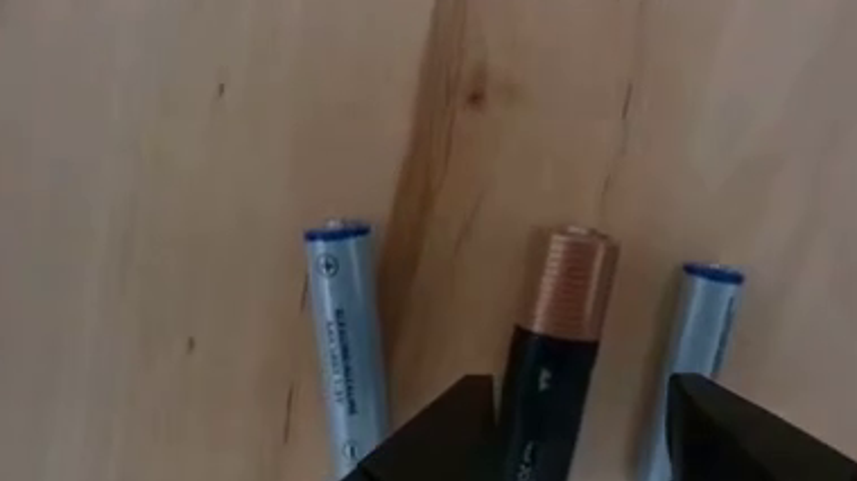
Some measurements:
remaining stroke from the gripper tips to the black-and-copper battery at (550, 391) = 0.5 cm
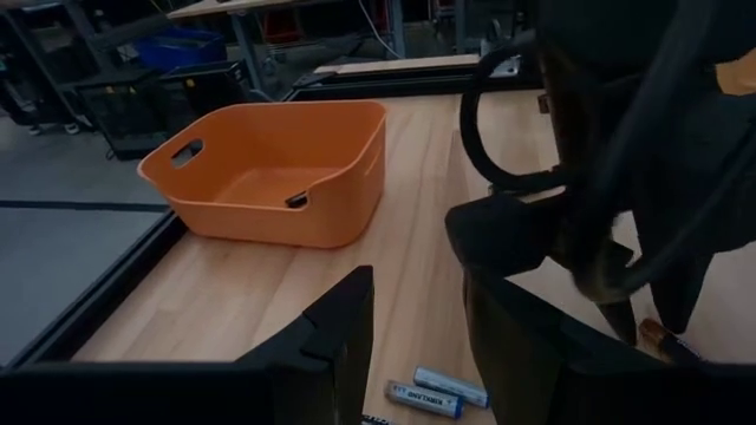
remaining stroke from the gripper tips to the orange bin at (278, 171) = 33.0 cm
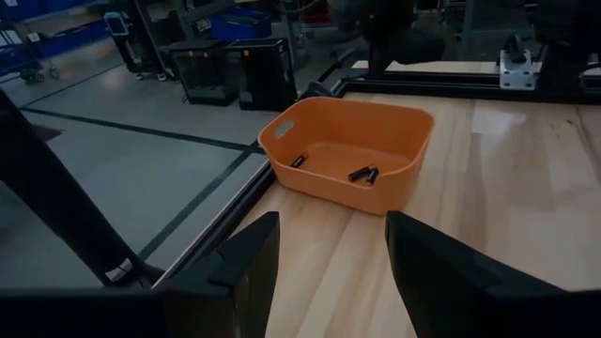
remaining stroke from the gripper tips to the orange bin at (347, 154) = 35.4 cm
